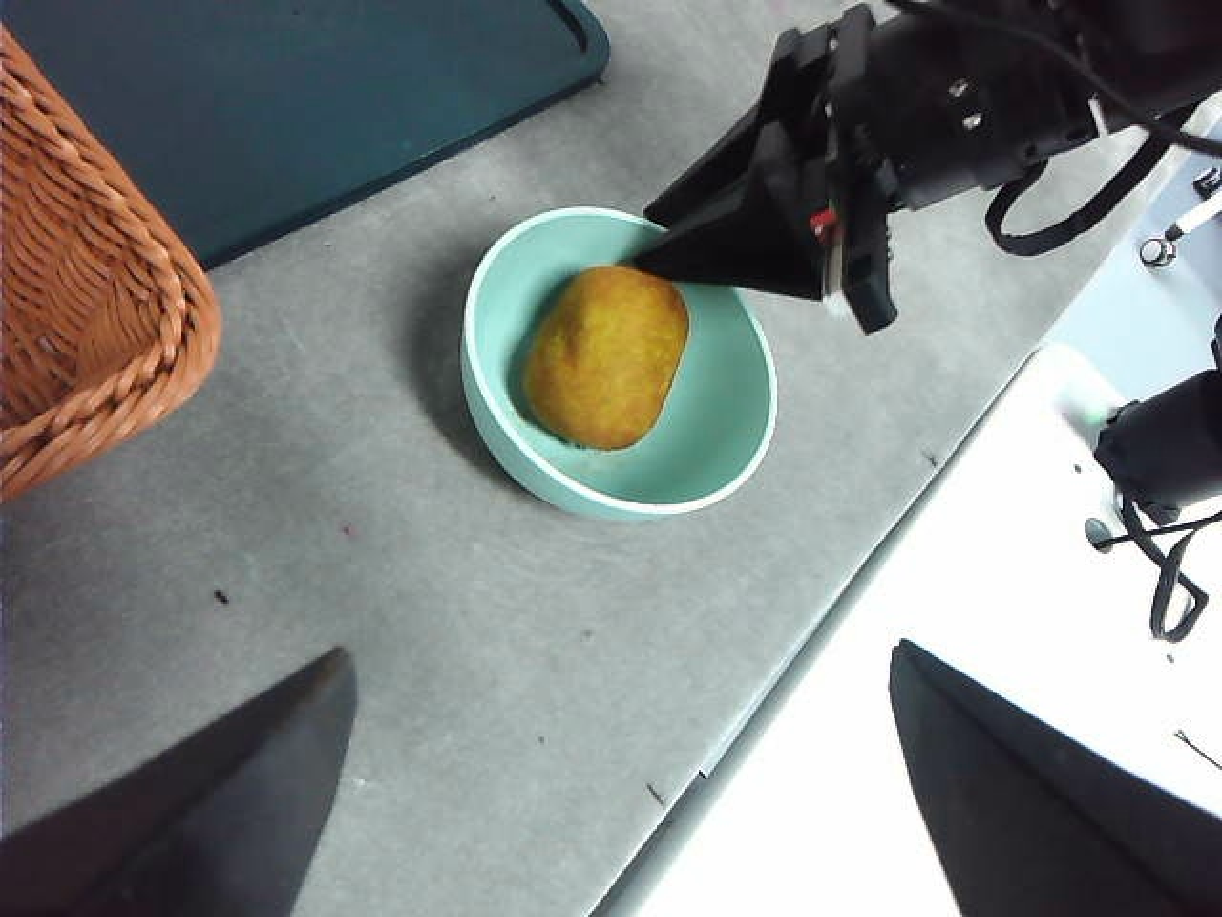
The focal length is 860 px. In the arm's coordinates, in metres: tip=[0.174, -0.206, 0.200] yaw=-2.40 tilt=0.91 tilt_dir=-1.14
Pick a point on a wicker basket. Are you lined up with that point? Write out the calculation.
Wicker basket: pixel (79, 285)
Going straight down, the gripper lands at: (414, 813)
Offset right in the image ≈ -0.120 m
Offset up in the image ≈ 0.133 m
Image right, in the arm's axes = (cos(yaw), sin(yaw)) = (cos(-2.40), sin(-2.40)) = (-0.737, -0.675)
Image up, in the arm's axes = (-sin(yaw), cos(yaw)) = (0.675, -0.737)
Move = offset right × image right + offset up × image up = -0.120 × (-0.737, -0.675) + 0.133 × (0.675, -0.737) = (0.178, -0.017) m
New position = tip + move = (0.174, -0.206) + (0.178, -0.017) = (0.352, -0.223) m
Length of the move = √(0.178² + (-0.017)²) = 0.179 m
Lined up (within 0.02 m)? 0.179 ≥ 0.02, so no
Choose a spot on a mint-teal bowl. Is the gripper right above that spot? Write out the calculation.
Mint-teal bowl: pixel (726, 430)
Going straight down, the gripper lands at: (414, 813)
Offset right in the image ≈ 0.097 m
Offset up in the image ≈ 0.137 m
Image right, in the arm's axes = (cos(yaw), sin(yaw)) = (cos(-2.40), sin(-2.40)) = (-0.737, -0.675)
Image up, in the arm's axes = (-sin(yaw), cos(yaw)) = (0.675, -0.737)
Move = offset right × image right + offset up × image up = 0.097 × (-0.737, -0.675) + 0.137 × (0.675, -0.737) = (0.021, -0.166) m
New position = tip + move = (0.174, -0.206) + (0.021, -0.166) = (0.195, -0.372) m
Length of the move = √(0.021² + (-0.166)²) = 0.167 m
Lined up (within 0.02 m)? 0.167 ≥ 0.02, so no
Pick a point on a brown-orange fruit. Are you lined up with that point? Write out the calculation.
Brown-orange fruit: pixel (606, 354)
Going straight down, the gripper lands at: (414, 813)
Offset right in the image ≈ 0.043 m
Offset up in the image ≈ 0.151 m
Image right, in the arm's axes = (cos(yaw), sin(yaw)) = (cos(-2.40), sin(-2.40)) = (-0.737, -0.675)
Image up, in the arm's axes = (-sin(yaw), cos(yaw)) = (0.675, -0.737)
Move = offset right × image right + offset up × image up = 0.043 × (-0.737, -0.675) + 0.151 × (0.675, -0.737) = (0.070, -0.140) m
New position = tip + move = (0.174, -0.206) + (0.070, -0.140) = (0.244, -0.346) m
Length of the move = √(0.070² + (-0.140)²) = 0.157 m
Lined up (within 0.02 m)? 0.157 ≥ 0.02, so no
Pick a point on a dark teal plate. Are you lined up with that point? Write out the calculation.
Dark teal plate: pixel (289, 98)
Going straight down, the gripper lands at: (414, 813)
Offset right in the image ≈ -0.082 m
Offset up in the image ≈ 0.258 m
Image right, in the arm's axes = (cos(yaw), sin(yaw)) = (cos(-2.40), sin(-2.40)) = (-0.737, -0.675)
Image up, in the arm's axes = (-sin(yaw), cos(yaw)) = (0.675, -0.737)
Move = offset right × image right + offset up × image up = -0.082 × (-0.737, -0.675) + 0.258 × (0.675, -0.737) = (0.235, -0.135) m
New position = tip + move = (0.174, -0.206) + (0.235, -0.135) = (0.409, -0.341) m
Length of the move = √(0.235² + (-0.135)²) = 0.271 m
Lined up (within 0.02 m)? 0.271 ≥ 0.02, so no
